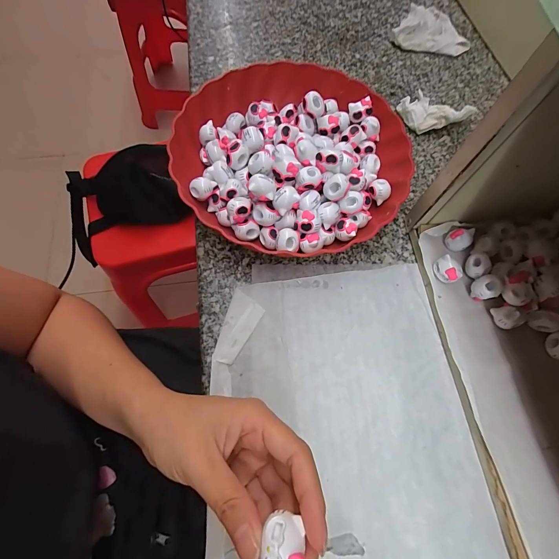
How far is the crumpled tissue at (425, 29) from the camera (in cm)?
46.2
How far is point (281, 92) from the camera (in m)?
0.305
